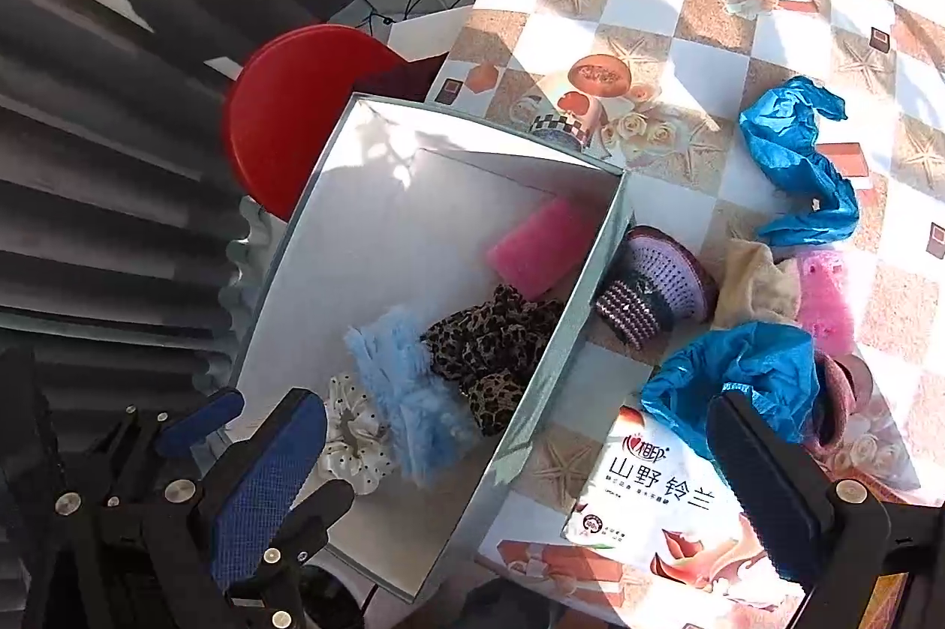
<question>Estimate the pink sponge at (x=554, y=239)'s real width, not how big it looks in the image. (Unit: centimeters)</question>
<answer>4.6 cm.</answer>
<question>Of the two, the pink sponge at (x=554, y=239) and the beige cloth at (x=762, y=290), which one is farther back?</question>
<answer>The pink sponge.</answer>
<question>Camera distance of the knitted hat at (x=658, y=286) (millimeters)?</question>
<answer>266 mm.</answer>
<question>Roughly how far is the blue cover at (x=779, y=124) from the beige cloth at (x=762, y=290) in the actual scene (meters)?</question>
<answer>0.122 m.</answer>
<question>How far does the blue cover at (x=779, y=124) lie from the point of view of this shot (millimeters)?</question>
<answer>272 mm.</answer>
